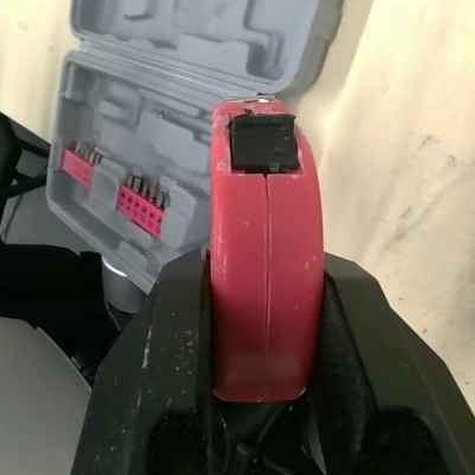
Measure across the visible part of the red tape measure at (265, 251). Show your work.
True size ≈ 1.8 cm
Edges: (210, 251), (323, 251)
Size in the image = 323 − 210 = 113 px
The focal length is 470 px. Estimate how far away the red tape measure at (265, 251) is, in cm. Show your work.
Depth = focal length × true size / size in the image = 470 × 1.8 / 113 = 7.5 cm
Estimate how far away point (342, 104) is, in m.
0.196
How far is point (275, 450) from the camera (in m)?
0.286
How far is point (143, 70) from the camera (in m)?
0.263
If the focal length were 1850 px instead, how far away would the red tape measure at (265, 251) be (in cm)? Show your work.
Depth = focal length × true size / size in the image = 1850 × 1.8 / 113 = 29.5 cm
